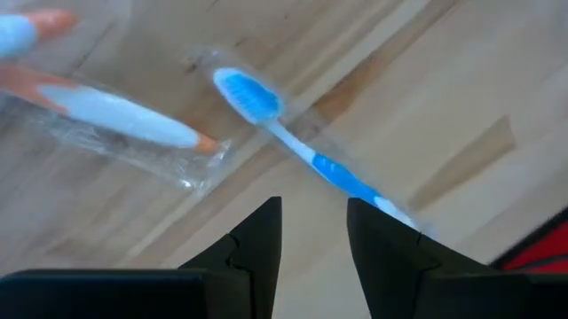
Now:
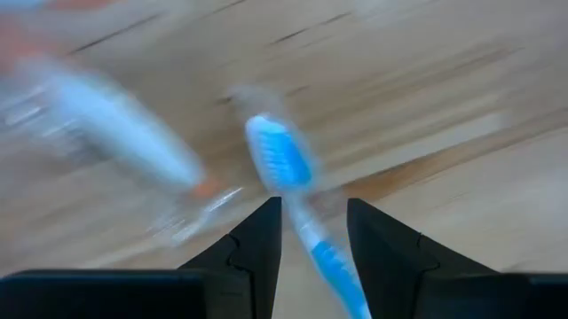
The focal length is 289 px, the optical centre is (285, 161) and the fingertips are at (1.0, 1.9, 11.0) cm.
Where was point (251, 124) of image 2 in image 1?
[218, 79]
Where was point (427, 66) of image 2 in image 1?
out of view
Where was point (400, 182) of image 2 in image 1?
[358, 88]
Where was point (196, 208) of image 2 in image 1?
[205, 166]
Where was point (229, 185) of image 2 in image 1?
[222, 138]
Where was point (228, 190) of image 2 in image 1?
[223, 143]
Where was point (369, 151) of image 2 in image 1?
[321, 69]
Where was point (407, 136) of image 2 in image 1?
[345, 45]
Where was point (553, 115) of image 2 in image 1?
out of view
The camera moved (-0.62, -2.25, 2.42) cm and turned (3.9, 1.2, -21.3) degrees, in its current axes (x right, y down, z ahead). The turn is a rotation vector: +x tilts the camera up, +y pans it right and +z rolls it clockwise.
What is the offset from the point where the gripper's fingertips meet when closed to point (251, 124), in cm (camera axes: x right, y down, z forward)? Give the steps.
Match in image 1: (218, 79)
Lens distortion: small
Corrected for the turn = (218, 79) rotated by (-3.9, -1.2, 21.3) degrees = (243, 80)
Disparity in y = 80 − 124 = -44 px
Pixels from centre = 80 − 161 = -81 px
Depth = (focal length × move down − pixels from centre × move ahead) / disparity = (289 × (-2.25) − (-81) × 2.42) / (-44) = (-650.25 − (-196.02)) / (-44) = -454.23 / (-44) = 10.3 cm
Right of the camera = (x − centre x) × depth / focal length = (251 − 285) × 10.3 / 289 = -1.2 cm
Down from the camera = (y − centre y) × depth / focal length = (124 − 161) × 10.3 / 289 = -1.3 cm
From the fingertips = (right, down, depth) − fingertips = (-1.2, -1.3, 10.3) − (1.0, 1.9, 11.0) = (-2.2, -3.2, -0.7) cm
Between the fingers? no
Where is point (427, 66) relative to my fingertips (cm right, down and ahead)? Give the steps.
Match in image 1: out of view, so can't triangulate
Depth ≈ 10.5 cm
Right of the camera = (x − centre x) × depth / focal length = (427 − 285) × 10.5 / 289 = 5.2 cm
Down from the camera = (y − centre y) × depth / focal length = (66 − 161) × 10.5 / 289 = -3.5 cm
From the fingertips = (right, down, depth) − fingertips = (5.2, -3.5, 10.5) − (1.0, 1.9, 11.0) = (4.2, -5.4, -0.5) cm
Between the fingers? no
